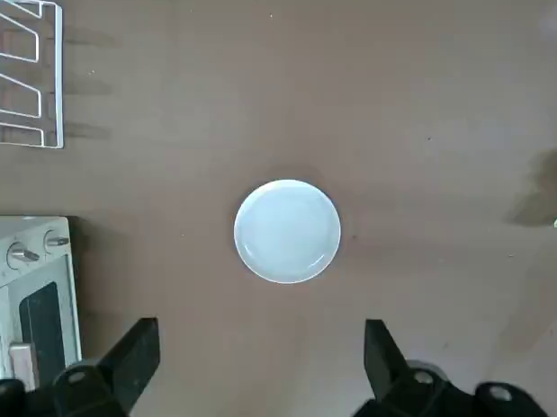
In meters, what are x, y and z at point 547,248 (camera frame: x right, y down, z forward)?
(0.497, 0.074, 0.633)

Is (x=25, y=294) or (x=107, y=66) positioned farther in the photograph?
(x=107, y=66)

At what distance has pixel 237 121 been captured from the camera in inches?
23.49

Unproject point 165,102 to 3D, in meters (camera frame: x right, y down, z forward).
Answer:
(-0.191, -0.180, 0.591)

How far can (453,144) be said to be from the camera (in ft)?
1.979

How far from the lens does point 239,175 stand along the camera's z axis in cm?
61.1

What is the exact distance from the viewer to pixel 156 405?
2.239ft

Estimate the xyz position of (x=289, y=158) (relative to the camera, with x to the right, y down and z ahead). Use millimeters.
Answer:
(19, -86, 607)

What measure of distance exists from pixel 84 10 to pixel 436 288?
777mm

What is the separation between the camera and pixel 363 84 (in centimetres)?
58.7

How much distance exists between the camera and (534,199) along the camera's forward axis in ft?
2.031

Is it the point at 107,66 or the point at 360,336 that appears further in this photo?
the point at 360,336

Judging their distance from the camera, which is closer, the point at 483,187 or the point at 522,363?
the point at 483,187

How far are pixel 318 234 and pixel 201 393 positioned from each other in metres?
0.393

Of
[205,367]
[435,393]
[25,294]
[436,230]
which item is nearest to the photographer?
[435,393]

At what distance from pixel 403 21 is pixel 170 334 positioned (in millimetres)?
691

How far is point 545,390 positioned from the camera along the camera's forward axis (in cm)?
68.0

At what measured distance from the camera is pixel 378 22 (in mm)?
572

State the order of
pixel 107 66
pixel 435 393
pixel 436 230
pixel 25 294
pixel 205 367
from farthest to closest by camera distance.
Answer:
pixel 205 367, pixel 436 230, pixel 107 66, pixel 25 294, pixel 435 393

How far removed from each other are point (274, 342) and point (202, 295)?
0.164 m

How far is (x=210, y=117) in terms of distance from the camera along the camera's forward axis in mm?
596

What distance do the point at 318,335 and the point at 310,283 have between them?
0.348 ft

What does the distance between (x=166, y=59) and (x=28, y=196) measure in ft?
1.122
